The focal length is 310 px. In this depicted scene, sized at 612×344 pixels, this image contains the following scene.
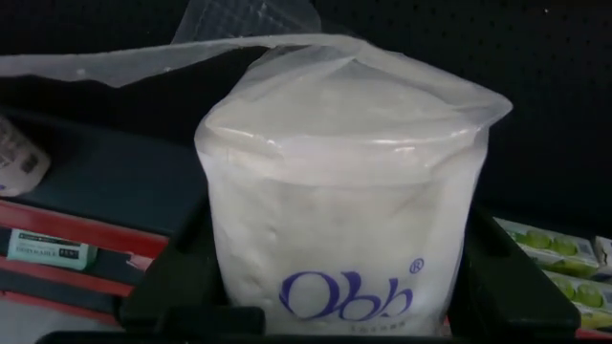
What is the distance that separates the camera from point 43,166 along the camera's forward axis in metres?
0.419

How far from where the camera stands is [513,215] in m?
0.486

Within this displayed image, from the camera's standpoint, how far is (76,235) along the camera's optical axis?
41.3 cm

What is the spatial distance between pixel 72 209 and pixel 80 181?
0.143 feet

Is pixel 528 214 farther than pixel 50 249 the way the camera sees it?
No

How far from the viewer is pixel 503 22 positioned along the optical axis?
398 millimetres

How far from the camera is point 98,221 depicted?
1.329ft

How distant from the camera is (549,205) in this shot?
1.566 ft

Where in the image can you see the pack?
(344,182)

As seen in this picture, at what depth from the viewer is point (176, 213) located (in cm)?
41.2

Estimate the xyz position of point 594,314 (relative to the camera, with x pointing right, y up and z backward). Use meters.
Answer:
(0.311, -0.152, -0.333)

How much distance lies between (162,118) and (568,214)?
636mm

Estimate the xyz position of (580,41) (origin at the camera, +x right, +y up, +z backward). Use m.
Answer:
(0.356, 0.167, -0.399)

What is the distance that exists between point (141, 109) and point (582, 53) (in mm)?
607

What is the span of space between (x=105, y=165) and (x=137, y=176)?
0.167ft

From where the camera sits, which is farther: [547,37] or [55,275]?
[55,275]

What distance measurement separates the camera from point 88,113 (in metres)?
0.476
